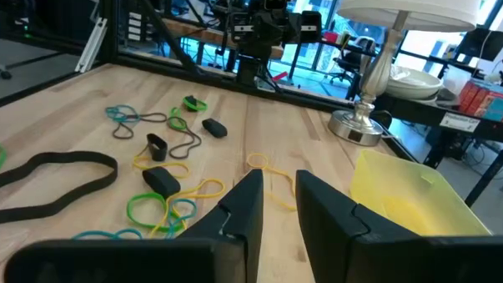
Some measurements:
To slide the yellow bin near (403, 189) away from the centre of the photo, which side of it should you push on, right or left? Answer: left
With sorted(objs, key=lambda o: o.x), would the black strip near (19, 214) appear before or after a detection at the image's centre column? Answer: before
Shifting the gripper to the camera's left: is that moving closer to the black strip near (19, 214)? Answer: yes
